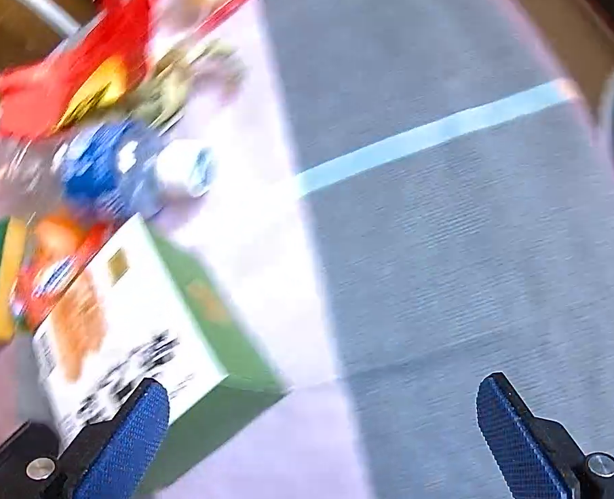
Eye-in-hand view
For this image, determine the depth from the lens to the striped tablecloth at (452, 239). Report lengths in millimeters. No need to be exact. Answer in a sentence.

That's 183 millimeters.

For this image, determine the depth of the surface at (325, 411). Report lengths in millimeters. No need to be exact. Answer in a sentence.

That's 181 millimeters.

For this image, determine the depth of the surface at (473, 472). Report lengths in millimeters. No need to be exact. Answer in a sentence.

That's 147 millimeters.

